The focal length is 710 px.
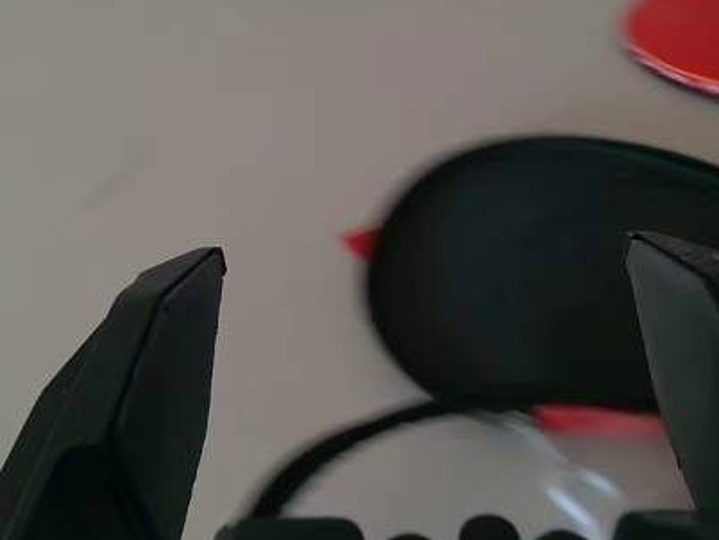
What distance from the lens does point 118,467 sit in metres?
0.079

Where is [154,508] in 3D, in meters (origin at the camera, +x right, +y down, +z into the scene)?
(-0.025, 0.029, 0.087)

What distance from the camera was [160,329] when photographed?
9.5cm

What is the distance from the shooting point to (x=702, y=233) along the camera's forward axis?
0.339m

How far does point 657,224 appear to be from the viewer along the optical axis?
34.7cm

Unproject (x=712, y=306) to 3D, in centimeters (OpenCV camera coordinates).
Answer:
(4.6, 0.5, 9.2)

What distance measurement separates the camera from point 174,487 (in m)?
0.094

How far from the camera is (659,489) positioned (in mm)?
265

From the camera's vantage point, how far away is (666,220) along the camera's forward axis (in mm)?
348

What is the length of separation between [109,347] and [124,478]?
1.7 centimetres

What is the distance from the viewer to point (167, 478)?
0.092 m

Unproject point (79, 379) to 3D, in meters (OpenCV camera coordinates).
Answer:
(-0.033, 0.013, 0.085)

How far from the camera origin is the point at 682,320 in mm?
100
